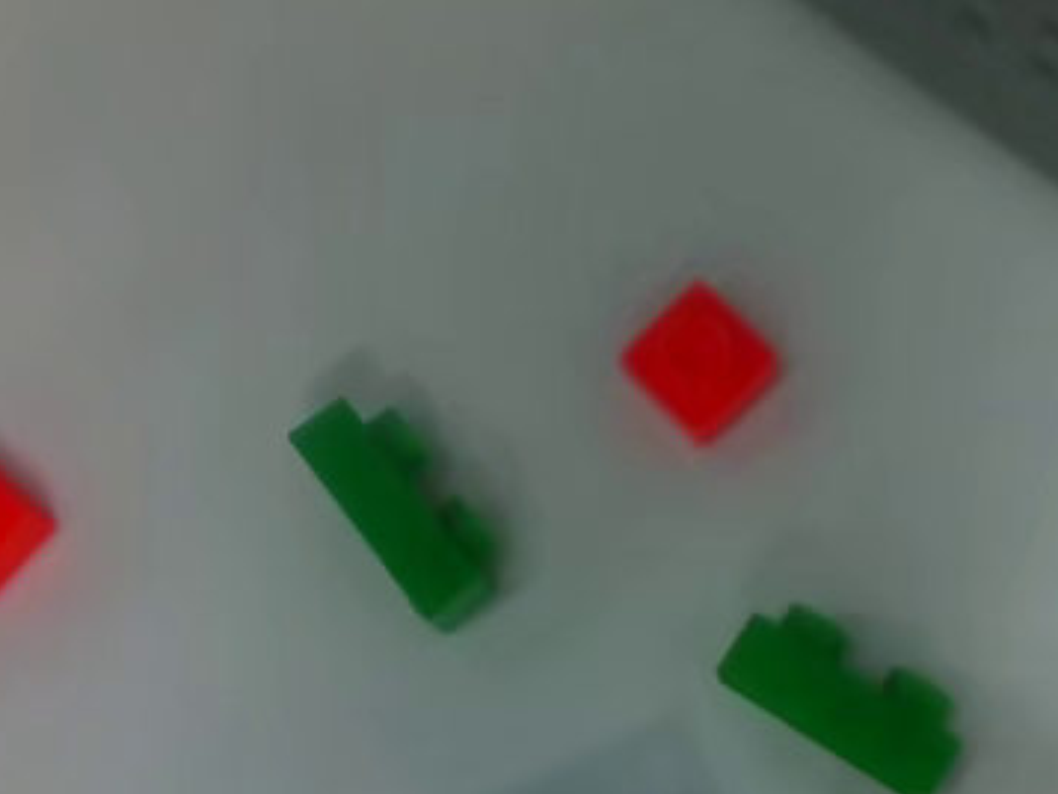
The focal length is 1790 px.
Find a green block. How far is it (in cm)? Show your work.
Pixel: (890, 730)
Opposite edges: (741, 629), (952, 762)
Apparent size = √((952 - 741)² + (762 - 629)²) = 249 px
True size ≈ 3.2 cm
Distance = focal length · true size / apparent size = 1790 · 3.2 / 249 = 23.0 cm
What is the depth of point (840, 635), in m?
0.234
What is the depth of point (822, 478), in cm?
24.7
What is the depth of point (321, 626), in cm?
25.0
